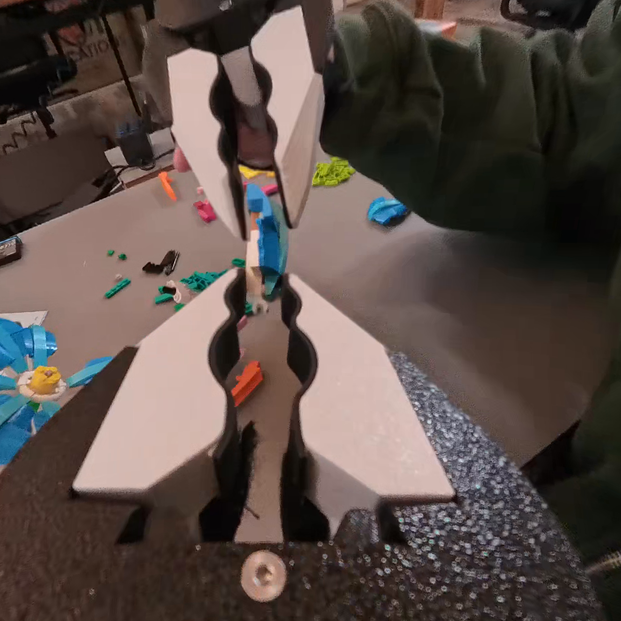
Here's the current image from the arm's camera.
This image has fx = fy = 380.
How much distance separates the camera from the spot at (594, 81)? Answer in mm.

299

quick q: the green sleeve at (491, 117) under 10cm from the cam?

No.

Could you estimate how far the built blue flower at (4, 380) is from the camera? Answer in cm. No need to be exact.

21

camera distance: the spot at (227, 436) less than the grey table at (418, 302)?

Yes.

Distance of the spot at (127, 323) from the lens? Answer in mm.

364

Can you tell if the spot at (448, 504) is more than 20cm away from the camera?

No.

